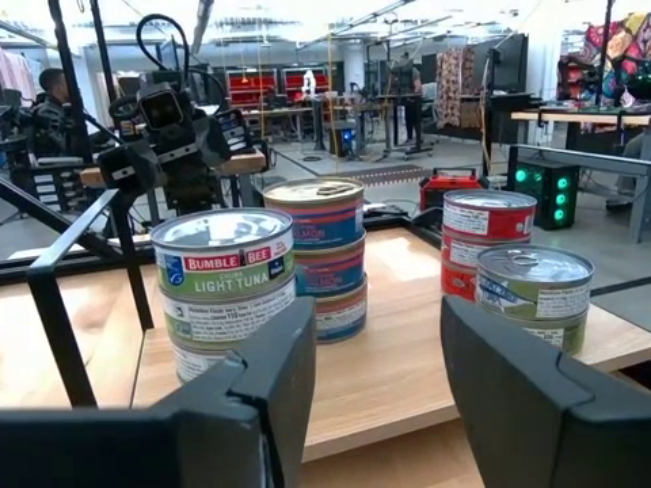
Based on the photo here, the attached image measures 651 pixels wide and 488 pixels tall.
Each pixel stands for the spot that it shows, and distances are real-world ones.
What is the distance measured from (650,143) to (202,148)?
373.4 centimetres

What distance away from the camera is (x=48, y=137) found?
6.673 feet

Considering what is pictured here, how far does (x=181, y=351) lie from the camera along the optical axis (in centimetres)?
27.5

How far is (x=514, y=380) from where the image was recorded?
0.231 ft

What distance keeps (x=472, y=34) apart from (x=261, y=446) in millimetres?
5105

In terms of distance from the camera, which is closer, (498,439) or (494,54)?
(498,439)

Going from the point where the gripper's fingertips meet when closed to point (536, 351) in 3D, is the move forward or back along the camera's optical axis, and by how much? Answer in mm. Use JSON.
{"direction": "back", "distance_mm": 35}

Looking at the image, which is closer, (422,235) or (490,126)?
(422,235)

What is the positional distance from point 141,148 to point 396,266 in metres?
0.392

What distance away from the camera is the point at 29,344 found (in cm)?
51.8

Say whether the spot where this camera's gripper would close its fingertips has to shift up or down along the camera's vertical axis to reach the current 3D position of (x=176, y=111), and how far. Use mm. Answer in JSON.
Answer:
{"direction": "up", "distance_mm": 178}

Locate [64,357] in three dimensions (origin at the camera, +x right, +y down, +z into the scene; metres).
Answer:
(-0.125, 0.054, 0.212)

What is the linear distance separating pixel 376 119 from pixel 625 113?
2364 millimetres

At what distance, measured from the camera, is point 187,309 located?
0.849 feet

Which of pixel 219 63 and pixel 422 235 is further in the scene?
pixel 219 63

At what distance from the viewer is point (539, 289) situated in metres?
0.320

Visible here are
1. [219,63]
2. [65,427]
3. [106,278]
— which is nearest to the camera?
[65,427]

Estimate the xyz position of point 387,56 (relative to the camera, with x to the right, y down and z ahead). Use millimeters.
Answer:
(626, -1903, 4438)

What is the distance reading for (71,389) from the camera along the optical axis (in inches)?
8.58

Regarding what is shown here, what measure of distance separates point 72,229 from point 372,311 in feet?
0.913

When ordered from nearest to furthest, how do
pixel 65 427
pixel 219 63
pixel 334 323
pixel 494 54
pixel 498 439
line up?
pixel 65 427 → pixel 498 439 → pixel 334 323 → pixel 494 54 → pixel 219 63

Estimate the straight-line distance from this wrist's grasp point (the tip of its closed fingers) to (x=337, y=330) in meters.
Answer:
0.284

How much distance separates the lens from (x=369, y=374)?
0.344 meters

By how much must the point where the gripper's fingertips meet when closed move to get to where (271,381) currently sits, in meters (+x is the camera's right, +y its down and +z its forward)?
(-0.020, 0.002, -0.044)

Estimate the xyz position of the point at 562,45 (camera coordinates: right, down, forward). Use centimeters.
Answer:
(210.4, -176.5, 384.5)

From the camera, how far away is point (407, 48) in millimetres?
4491

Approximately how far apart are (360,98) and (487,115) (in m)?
1.399
